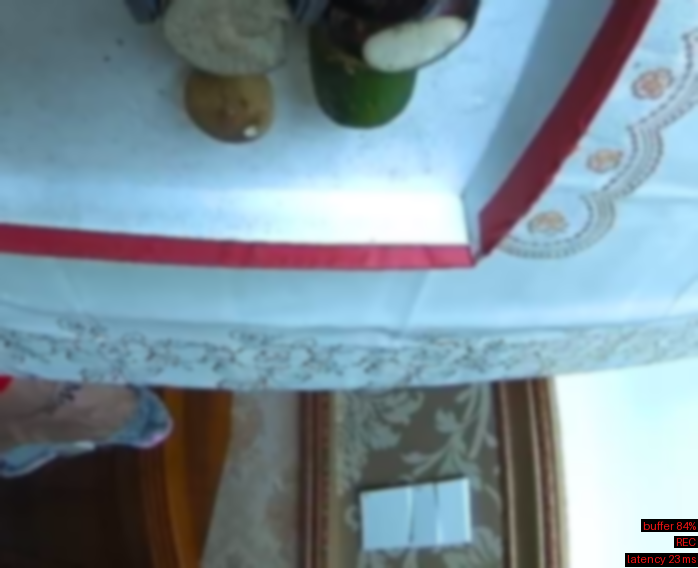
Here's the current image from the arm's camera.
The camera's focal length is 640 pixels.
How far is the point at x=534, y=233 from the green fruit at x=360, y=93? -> 17.7 cm
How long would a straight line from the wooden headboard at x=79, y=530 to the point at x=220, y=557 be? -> 35.6 cm
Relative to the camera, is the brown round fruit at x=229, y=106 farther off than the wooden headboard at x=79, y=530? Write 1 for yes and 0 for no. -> 0
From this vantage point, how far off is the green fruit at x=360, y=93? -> 17.9 cm
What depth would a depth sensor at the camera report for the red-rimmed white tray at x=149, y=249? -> 25.9 cm
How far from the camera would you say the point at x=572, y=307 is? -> 42.3 cm
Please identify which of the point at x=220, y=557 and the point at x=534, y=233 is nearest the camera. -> the point at x=534, y=233
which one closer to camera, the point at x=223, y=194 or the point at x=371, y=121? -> the point at x=371, y=121
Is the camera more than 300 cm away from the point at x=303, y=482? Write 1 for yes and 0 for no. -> 0
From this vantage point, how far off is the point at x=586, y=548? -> 71.0 cm
